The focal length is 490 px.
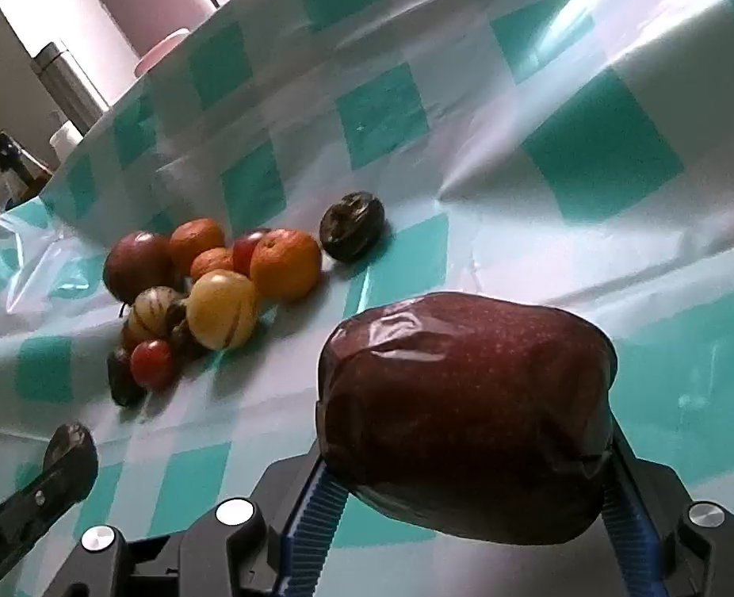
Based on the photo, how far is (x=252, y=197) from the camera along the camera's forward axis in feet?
1.124

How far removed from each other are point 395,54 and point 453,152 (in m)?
0.086

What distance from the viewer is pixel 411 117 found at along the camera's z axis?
278 millimetres

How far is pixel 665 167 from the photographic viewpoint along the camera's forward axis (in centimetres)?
15.3

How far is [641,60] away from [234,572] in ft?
0.669

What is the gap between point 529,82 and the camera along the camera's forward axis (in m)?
0.224

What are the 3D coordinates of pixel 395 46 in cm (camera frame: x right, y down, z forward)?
(1.2, -16.1, 28.4)

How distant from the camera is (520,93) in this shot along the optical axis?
8.91 inches

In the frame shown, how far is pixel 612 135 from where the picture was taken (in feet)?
0.554

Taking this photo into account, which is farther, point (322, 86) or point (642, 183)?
point (322, 86)

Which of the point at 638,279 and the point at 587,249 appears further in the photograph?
the point at 587,249

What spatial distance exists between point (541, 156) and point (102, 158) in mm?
414

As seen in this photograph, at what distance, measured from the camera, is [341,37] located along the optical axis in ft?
0.987

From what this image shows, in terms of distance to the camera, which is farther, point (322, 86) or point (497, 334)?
point (322, 86)

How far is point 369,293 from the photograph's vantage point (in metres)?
0.238

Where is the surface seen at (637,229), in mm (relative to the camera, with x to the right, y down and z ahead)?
(99, -26, 159)

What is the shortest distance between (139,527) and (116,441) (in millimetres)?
99
